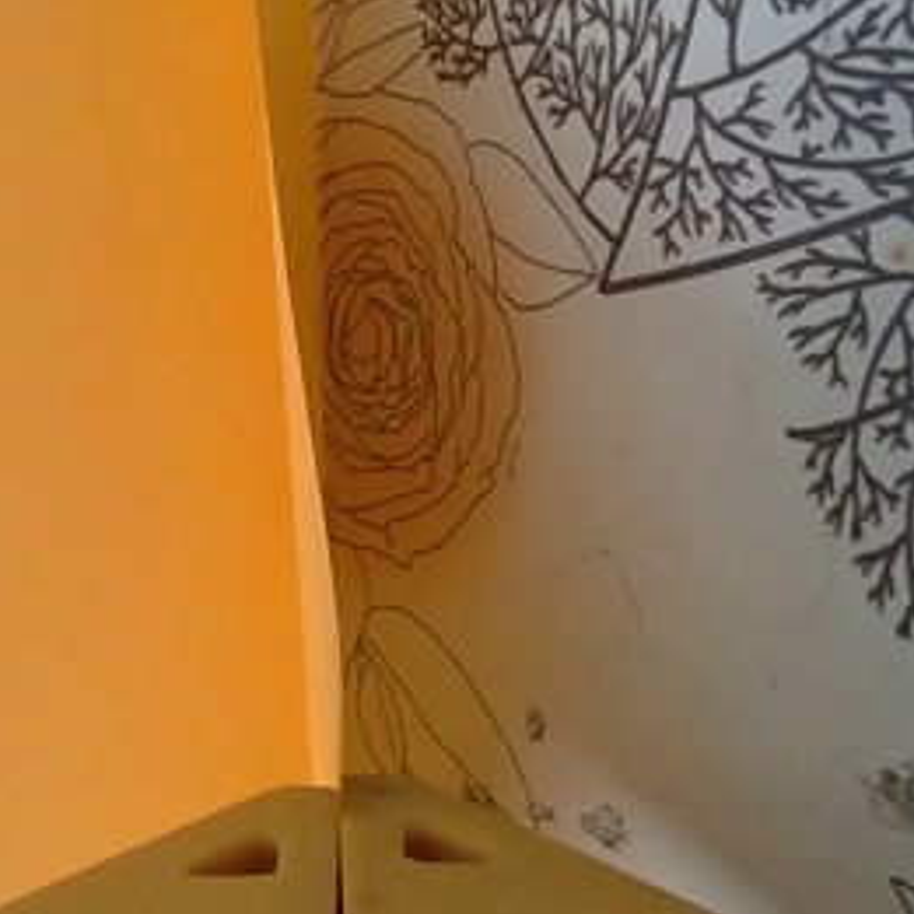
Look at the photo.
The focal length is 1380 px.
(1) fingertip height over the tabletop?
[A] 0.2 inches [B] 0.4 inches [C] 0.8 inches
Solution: [C]
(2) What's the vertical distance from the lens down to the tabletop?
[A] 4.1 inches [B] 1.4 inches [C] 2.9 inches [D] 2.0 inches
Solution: [C]
